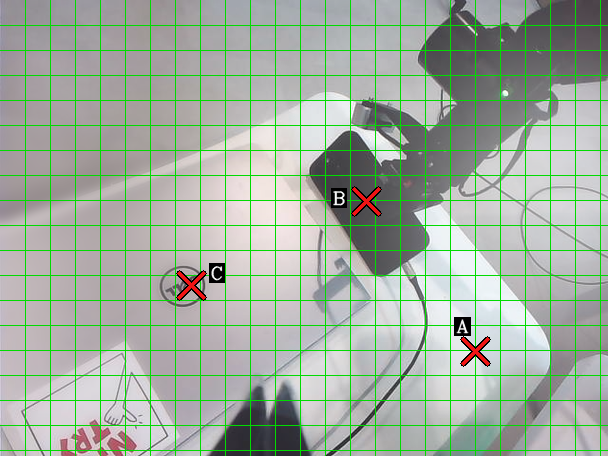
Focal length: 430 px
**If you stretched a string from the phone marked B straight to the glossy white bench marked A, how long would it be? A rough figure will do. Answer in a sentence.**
Measured in 3D, the distance from the phone marked B to the glossy white bench marked A is 8 inches.

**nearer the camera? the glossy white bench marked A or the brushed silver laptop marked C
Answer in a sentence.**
Between the glossy white bench marked A and the brushed silver laptop marked C, the lens is nearest to the brushed silver laptop.

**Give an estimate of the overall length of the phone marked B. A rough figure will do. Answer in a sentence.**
The actual length of the phone marked B is close to 6 inches.

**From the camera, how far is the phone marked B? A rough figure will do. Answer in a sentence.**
The distance between the lens and the phone marked B is 20 inches.

